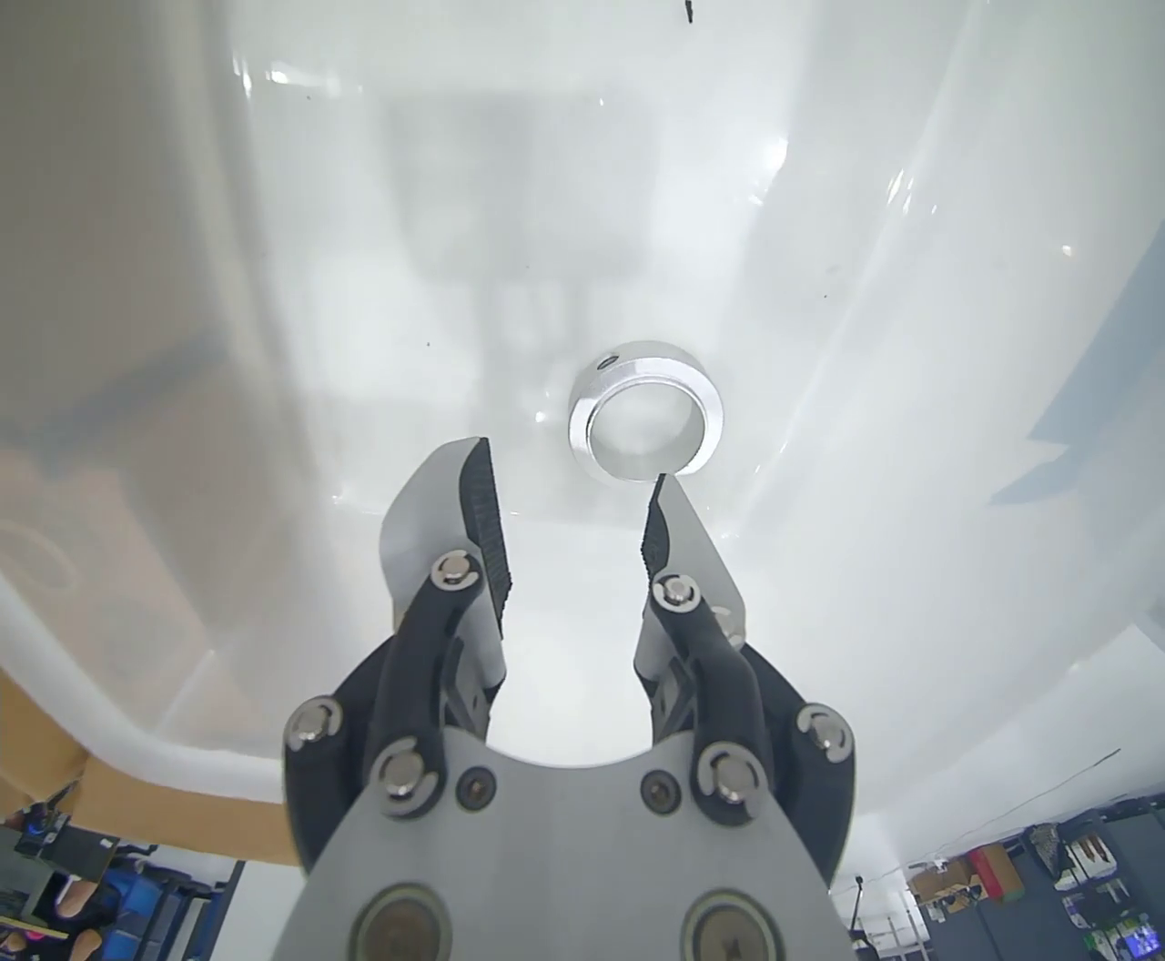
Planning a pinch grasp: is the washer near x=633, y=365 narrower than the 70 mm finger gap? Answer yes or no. yes
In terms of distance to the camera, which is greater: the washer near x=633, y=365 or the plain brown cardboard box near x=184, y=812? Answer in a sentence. The plain brown cardboard box sits farther back.
